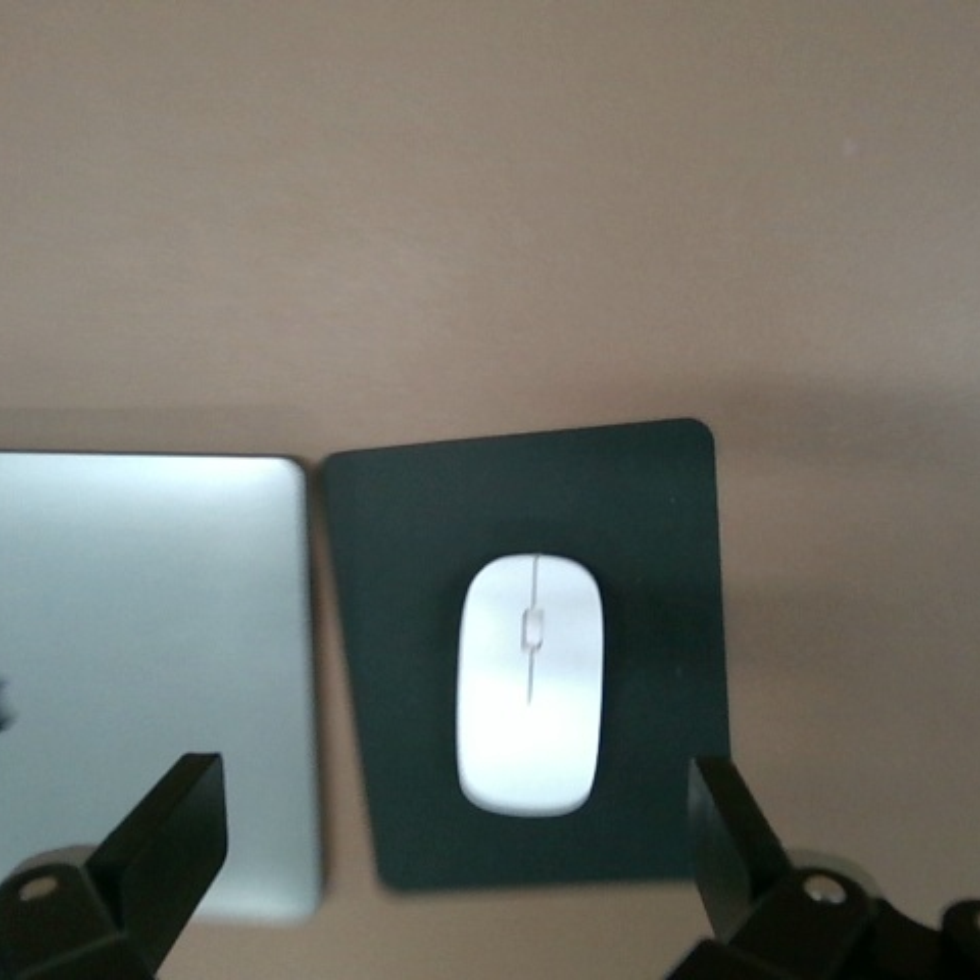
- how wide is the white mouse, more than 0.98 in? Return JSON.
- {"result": true}
